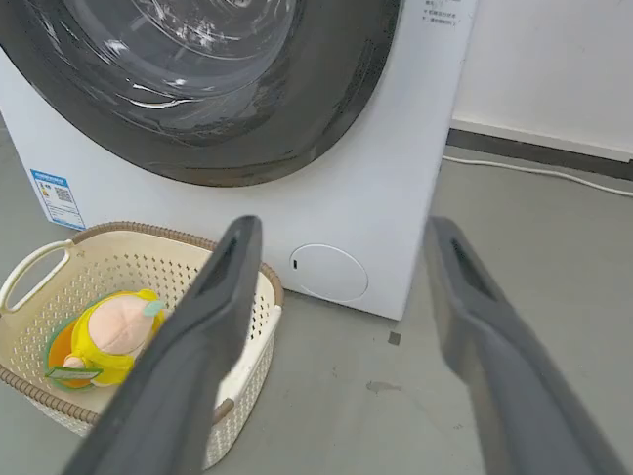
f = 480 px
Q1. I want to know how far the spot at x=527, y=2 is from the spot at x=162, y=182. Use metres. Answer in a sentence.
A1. Taking depth into account, the spot at x=527, y=2 and the spot at x=162, y=182 are 0.709 m apart.

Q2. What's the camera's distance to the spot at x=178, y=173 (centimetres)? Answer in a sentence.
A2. Measured from the camera, the spot at x=178, y=173 is 57.0 cm away.

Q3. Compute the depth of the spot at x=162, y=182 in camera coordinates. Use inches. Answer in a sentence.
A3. Relative to the camera, the spot at x=162, y=182 sits at a depth of 25.6 in.

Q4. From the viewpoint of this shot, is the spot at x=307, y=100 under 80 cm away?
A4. Yes.

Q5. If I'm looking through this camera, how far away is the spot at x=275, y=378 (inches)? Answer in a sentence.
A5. From the viewpoint of this photo, the spot at x=275, y=378 is 25.9 in away.

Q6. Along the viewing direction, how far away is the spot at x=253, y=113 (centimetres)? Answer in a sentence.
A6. In camera coordinates, the spot at x=253, y=113 has a depth of 49.0 cm.

